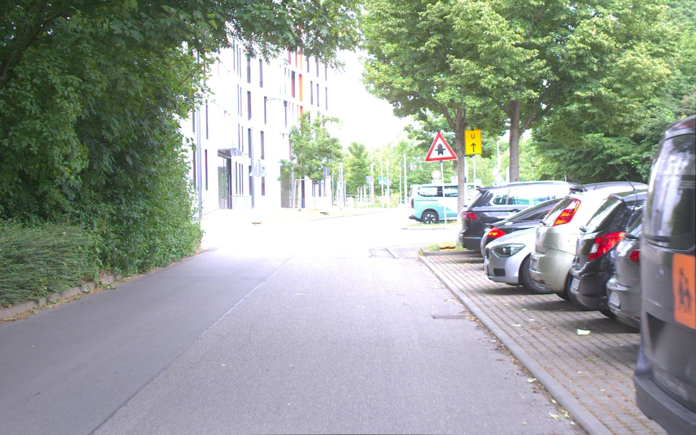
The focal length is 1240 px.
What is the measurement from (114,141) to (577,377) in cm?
1267

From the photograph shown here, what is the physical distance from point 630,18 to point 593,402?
73.6 feet

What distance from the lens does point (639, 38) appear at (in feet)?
99.2

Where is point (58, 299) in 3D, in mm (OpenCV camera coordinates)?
(-3867, 1160, 16728)

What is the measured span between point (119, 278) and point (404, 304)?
5.81 metres

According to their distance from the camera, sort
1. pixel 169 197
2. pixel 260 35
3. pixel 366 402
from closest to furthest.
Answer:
pixel 366 402
pixel 260 35
pixel 169 197

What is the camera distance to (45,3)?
57.1 ft

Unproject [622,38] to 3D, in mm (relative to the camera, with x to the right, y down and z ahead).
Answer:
(6432, -4014, 28842)

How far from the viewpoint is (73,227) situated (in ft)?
59.3

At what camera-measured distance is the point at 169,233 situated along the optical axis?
2327 cm

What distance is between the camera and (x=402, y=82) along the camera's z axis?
50663 mm

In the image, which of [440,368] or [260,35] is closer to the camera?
[440,368]

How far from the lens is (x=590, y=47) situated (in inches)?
1133

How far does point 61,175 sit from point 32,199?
2.61 metres

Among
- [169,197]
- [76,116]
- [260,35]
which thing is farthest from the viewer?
[169,197]

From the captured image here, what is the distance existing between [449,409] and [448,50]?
2426 cm

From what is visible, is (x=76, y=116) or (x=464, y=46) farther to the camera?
(x=464, y=46)

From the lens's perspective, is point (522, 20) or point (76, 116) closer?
point (76, 116)

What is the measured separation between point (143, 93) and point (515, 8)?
528 inches

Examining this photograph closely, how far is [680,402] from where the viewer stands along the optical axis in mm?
6094

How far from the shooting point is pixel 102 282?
1967cm

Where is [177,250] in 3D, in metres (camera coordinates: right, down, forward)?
(-3.37, 0.74, 24.88)

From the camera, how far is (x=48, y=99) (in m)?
16.9
